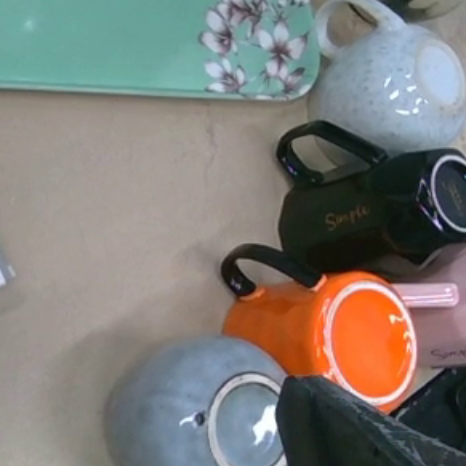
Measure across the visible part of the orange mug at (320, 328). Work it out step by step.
True size ≈ 11.0 cm
Opposite edges: (230, 310), (415, 347)
Apparent size = √((415 - 230)² + (347 - 310)²) = 189 px
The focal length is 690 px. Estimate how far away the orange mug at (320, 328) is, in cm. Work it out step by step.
Depth = focal length · true size / apparent size = 690 · 11.0 / 189 = 40.2 cm
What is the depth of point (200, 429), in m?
0.325
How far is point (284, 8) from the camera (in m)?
0.510
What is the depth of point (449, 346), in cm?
44.0
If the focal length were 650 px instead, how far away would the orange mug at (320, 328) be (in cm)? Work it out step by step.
Depth = focal length · true size / apparent size = 650 · 11.0 / 189 = 37.8 cm
